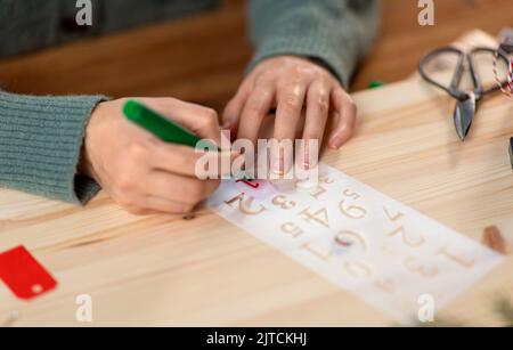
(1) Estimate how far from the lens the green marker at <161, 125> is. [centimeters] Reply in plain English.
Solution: The estimated depth of the green marker at <161, 125> from the camera is 72.1 centimeters.
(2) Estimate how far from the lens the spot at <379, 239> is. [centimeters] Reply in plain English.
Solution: The estimated depth of the spot at <379, 239> from the camera is 72.7 centimeters.
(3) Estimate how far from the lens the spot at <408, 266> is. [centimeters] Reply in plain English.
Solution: The estimated depth of the spot at <408, 266> from the camera is 70.4 centimeters.
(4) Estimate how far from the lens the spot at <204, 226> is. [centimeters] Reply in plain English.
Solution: The estimated depth of the spot at <204, 226> from the camera is 75.2 centimeters.
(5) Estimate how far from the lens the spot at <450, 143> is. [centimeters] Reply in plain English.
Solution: The estimated depth of the spot at <450, 143> from the camera is 82.5 centimeters.
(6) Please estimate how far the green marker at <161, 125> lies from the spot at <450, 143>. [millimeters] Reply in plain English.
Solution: Between the green marker at <161, 125> and the spot at <450, 143>, the distance is 276 millimeters.
